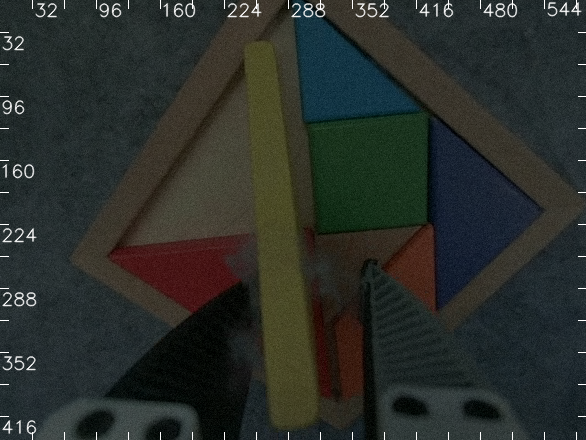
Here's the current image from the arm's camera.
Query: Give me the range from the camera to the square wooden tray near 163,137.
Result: 4.7 inches
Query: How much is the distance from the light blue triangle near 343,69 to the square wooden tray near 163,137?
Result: 2.1 inches
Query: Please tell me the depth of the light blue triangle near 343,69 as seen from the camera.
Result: 4.3 inches
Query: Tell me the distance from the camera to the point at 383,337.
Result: 3.7 inches
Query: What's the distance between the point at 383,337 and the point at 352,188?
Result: 1.7 inches
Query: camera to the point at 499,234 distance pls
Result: 4.8 inches
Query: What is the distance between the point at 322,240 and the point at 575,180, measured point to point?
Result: 2.9 inches
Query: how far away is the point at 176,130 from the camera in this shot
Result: 4.7 inches
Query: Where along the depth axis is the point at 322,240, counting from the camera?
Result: 4.9 inches
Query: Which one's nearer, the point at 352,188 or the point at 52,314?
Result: the point at 352,188
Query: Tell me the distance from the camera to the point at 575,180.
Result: 4.7 inches
